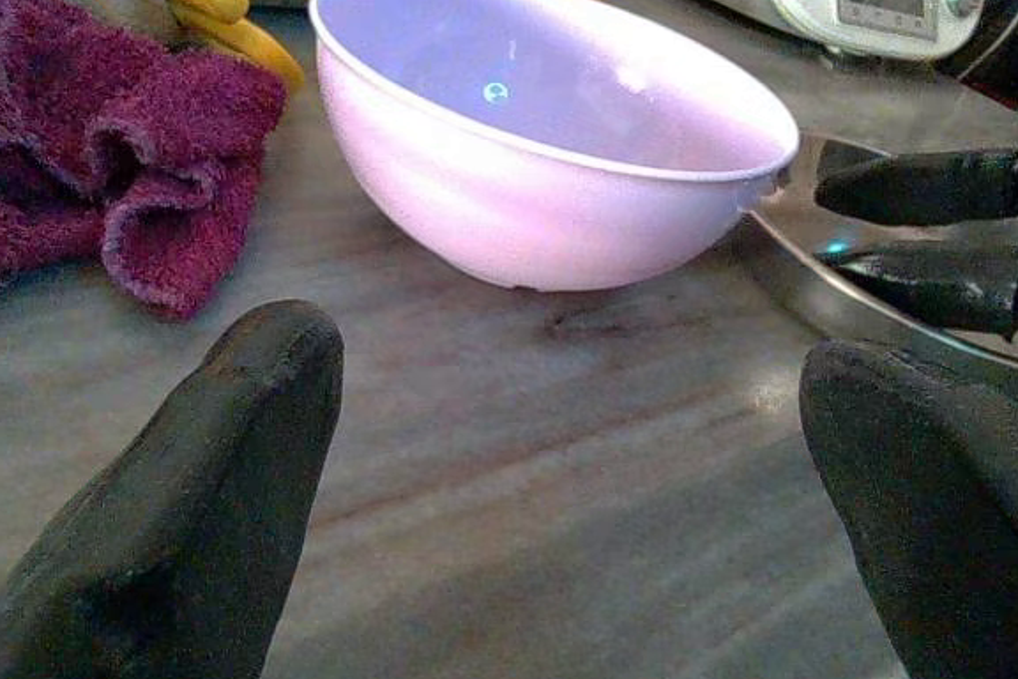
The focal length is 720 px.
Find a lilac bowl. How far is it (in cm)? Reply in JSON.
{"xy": [534, 175], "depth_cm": 15.2}
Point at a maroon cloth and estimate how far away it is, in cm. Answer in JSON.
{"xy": [105, 145], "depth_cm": 17.1}
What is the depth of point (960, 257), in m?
0.215
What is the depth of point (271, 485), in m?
0.074
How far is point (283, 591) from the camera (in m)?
0.080
